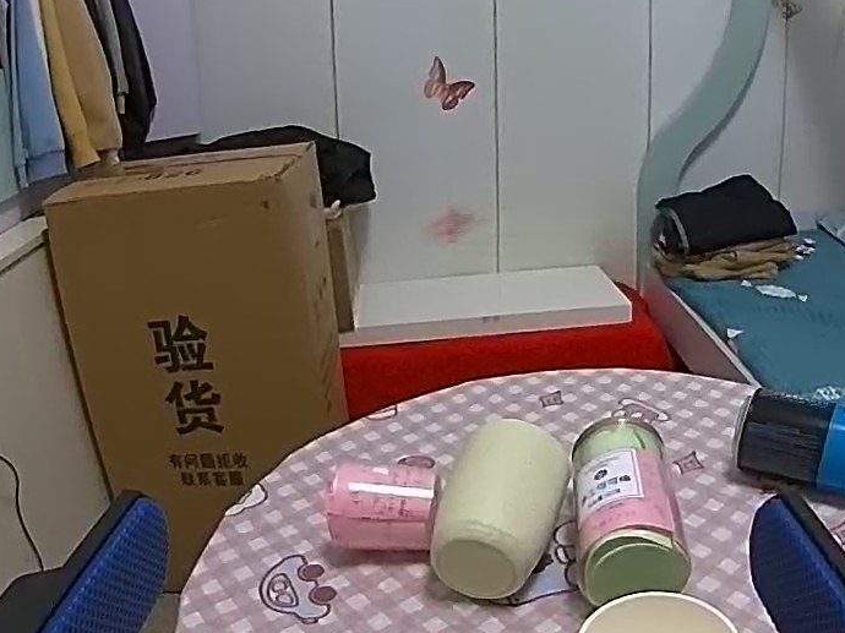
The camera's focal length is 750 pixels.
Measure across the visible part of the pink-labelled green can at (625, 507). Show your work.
True size ≈ 6.3 cm
Opposite edges: (574, 517), (674, 498)
Size in the image = √((674 − 574)² + (517 − 498)²) = 102 px
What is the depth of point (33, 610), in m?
0.08
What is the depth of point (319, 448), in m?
0.64
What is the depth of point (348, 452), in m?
0.63
